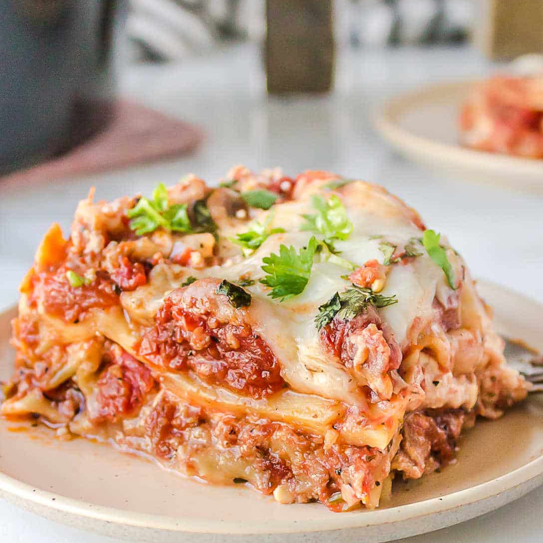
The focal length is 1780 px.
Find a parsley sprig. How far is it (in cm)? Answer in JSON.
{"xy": [350, 304], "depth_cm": 40.3}
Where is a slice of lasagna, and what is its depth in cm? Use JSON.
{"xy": [261, 336], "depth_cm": 41.2}
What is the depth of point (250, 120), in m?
0.805
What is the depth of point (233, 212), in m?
0.463
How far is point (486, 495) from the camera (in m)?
0.394
